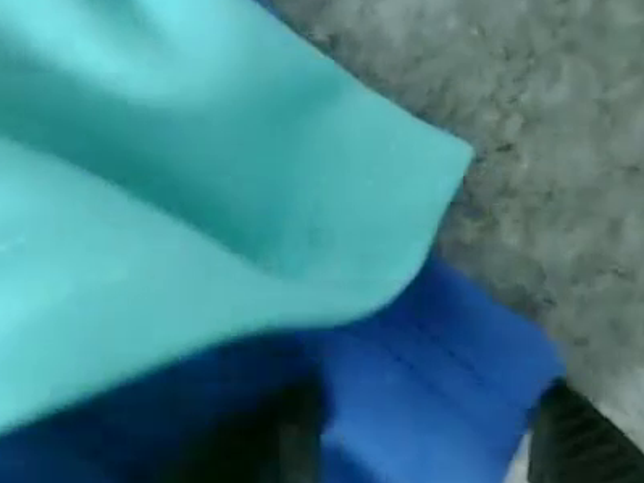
The direct distance between the surface at (567, 147) and the surface at (291, 302) works out to 0.053 meters.
Of the surface at (41, 377) and the surface at (606, 331), the more distant from the viewpoint is the surface at (606, 331).
For the surface at (631, 328) versus the surface at (291, 302), closer to the camera is the surface at (291, 302).
The distance separating the surface at (173, 134) and the surface at (41, 377) is roughly 0.035 meters.
